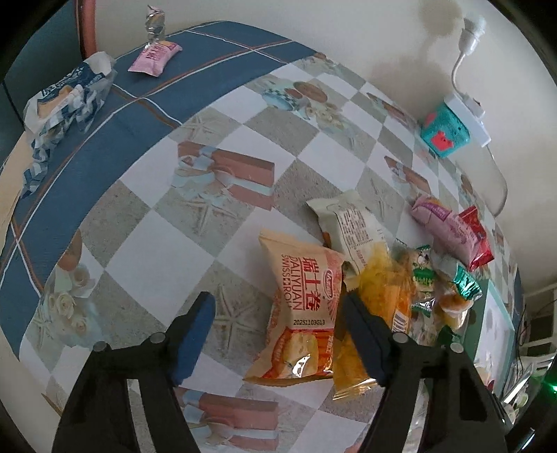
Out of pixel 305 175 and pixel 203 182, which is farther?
pixel 305 175

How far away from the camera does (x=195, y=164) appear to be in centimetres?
17.0

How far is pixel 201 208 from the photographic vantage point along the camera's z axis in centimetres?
16.0

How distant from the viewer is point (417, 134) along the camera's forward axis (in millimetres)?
312

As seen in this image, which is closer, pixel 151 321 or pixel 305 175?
pixel 151 321

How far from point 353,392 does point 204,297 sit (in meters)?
0.11

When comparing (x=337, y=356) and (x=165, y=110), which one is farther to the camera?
(x=165, y=110)

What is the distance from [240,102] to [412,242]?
0.26 m

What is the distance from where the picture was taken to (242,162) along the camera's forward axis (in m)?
0.18

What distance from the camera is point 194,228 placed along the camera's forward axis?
6.04 inches

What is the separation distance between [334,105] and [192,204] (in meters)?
0.24

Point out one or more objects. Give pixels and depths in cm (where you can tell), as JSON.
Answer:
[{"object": "blue-white wrapper", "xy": [66, 100]}, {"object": "yellow packet", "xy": [378, 306], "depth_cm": 12.7}, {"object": "checkered tablecloth", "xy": [167, 223], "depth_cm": 14.8}, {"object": "pink packet", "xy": [155, 55]}, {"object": "orange Swiss roll packet", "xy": [301, 310], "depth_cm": 11.6}]

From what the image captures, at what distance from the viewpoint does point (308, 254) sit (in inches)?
5.36

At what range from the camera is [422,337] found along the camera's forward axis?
0.589ft

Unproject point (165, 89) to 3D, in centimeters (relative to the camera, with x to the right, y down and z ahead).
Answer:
(-13.9, -18.6, 18.9)

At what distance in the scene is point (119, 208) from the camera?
0.14m

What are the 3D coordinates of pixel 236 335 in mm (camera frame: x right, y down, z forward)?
(-29, 68, 138)

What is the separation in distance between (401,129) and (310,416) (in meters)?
0.42
